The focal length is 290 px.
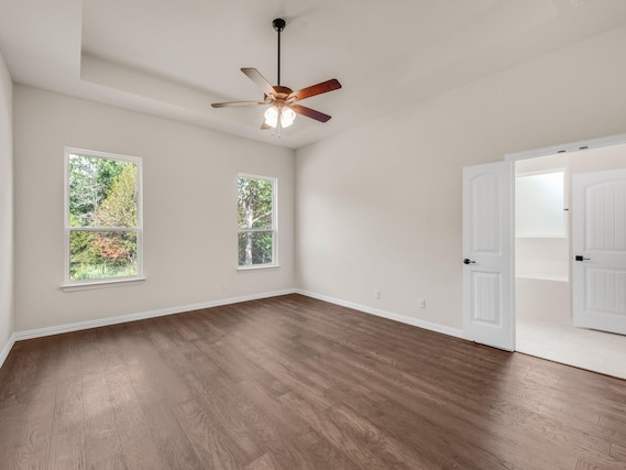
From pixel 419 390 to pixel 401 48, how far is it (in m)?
3.42

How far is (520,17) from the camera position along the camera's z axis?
8.59ft

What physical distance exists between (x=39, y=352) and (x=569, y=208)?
22.2 feet

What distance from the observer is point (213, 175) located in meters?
4.83

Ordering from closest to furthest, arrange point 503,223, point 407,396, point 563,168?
1. point 407,396
2. point 503,223
3. point 563,168

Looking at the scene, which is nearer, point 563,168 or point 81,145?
point 81,145

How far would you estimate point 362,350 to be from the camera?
316cm

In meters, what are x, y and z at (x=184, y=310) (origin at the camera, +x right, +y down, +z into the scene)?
(-2.07, 1.22, 4.50)

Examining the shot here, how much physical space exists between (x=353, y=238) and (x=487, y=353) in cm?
243

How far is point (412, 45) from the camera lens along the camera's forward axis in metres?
3.17

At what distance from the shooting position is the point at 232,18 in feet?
8.71

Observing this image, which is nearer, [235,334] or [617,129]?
[617,129]

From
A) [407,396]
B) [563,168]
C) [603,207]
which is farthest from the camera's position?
[563,168]

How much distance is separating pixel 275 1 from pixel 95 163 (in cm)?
312

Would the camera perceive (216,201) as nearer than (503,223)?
No

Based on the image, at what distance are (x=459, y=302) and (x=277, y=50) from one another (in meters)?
3.61

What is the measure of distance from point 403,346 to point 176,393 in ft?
7.72

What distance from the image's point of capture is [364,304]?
468cm

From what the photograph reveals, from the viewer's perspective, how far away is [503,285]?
10.6ft

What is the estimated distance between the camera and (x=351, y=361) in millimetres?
2881

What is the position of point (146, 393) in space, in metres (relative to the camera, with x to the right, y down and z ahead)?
(-1.33, 1.27, 2.24)

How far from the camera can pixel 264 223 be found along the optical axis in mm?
5679

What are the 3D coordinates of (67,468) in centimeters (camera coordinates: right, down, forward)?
(-133, 127, 150)
